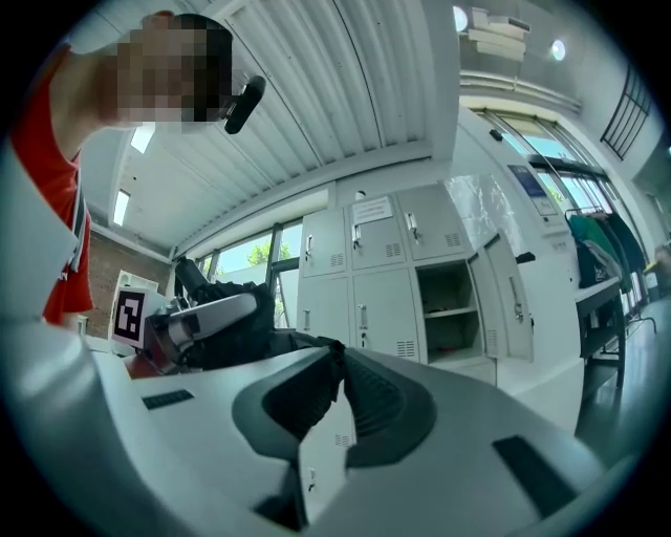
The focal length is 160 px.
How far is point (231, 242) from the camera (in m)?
2.539
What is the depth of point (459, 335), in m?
0.812
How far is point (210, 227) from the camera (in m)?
2.360
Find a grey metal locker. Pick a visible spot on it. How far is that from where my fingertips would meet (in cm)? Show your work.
Where the fingertips would meet: at (327, 343), depth ≈ 10.7 cm
Grey metal locker: at (385, 321), depth ≈ 64.1 cm
Ahead = object depth - fingertip depth = 64.1 - 10.7 = 53.4 cm
Right of the fingertips ≈ 21.4 cm
Down from the fingertips ≈ 17.3 cm
Distance = √(ahead² + right² + down²) = √(53.4² + 21.4² + 17.3²) = 60.1 cm
